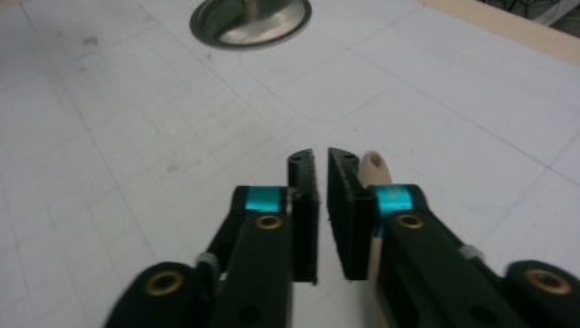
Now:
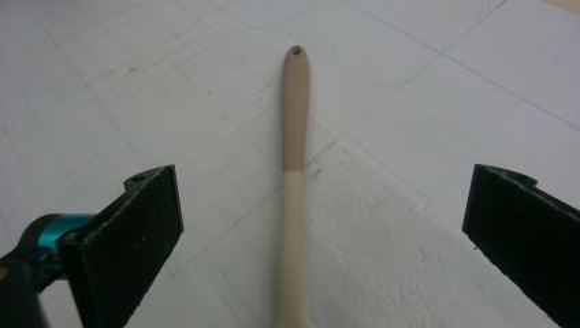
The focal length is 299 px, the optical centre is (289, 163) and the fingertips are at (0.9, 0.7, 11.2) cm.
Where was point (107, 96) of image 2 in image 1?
[140, 205]
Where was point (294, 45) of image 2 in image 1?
[370, 151]
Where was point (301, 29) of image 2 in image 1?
[370, 124]
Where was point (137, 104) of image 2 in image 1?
[177, 219]
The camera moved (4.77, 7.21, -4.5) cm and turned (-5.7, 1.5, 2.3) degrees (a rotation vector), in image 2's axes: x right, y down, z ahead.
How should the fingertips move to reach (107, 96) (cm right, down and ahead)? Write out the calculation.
In image 1: (140, 205)
Lens distortion: small
With the camera's turn undone = (140, 205) rotated by (5.7, -1.5, -2.3) degrees = (133, 181)
Parallax in y = 181 − 96 = 85 px
Pixels from centre = 181 − 163 = 18 px
Depth = (focal length × move down − pixels from centre × move ahead) ÷ parallax = (299 × 7.21 − 18 × (-4.5)) ÷ 85 = (2155.79 − (-81)) ÷ 85 = 2236.79 ÷ 85 = 26.3 cm
Right of the camera ≈ -16.2 cm
Down from the camera ≈ -6.0 cm
Offset = (right, down, depth) − fingertips = (-16.2, -6.0, 26.3) − (0.9, 0.7, 11.2) = (-17.1, -6.7, 15.1) cm
Between the fingers? no
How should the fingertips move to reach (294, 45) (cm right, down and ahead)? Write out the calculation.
In image 1: (370, 151)
Lens distortion: small
With the camera's turn undone = (370, 151) rotated by (5.7, -1.5, -2.3) degrees = (361, 118)
Parallax in y = 118 − 45 = 73 px
Pixels from centre = 118 − 163 = -45 px
Depth = (focal length × move down − pixels from centre × move ahead) ÷ parallax = (299 × 7.21 − (-45) × (-4.5)) ÷ 73 = (2155.79 − 202.5) ÷ 73 = 1953.29 ÷ 73 = 26.8 cm
Right of the camera = (x − centre x) × depth ÷ focal length = (294 − 289) × 26.8 ÷ 299 = 0.4 cm
Down from the camera = (y − centre y) × depth ÷ focal length = (45 − 163) × 26.8 ÷ 299 = -10.6 cm
Offset = (right, down, depth) − fingertips = (0.4, -10.6, 26.8) − (0.9, 0.7, 11.2) = (-0.5, -11.3, 15.6) cm
Between the fingers? no
